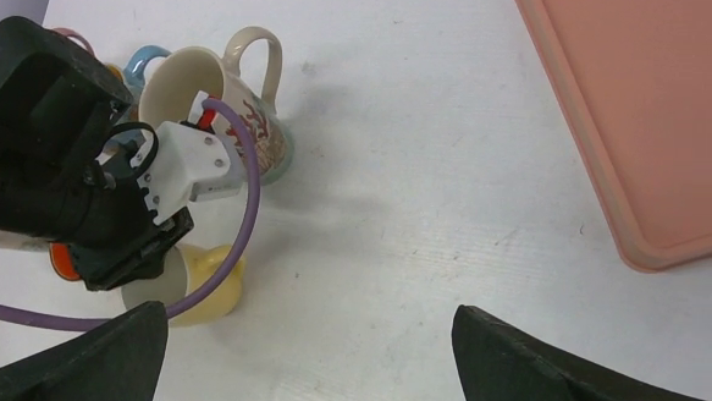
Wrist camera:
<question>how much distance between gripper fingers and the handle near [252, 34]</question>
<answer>About 13.0 inches.</answer>
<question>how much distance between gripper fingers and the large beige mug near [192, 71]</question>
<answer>About 13.4 inches.</answer>
